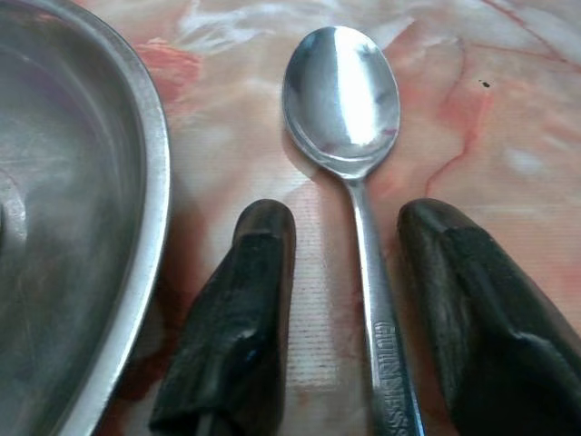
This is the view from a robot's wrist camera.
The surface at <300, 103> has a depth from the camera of 12.7 cm.
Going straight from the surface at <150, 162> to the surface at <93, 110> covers 4.9 cm.
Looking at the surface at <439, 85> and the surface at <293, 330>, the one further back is the surface at <439, 85>.
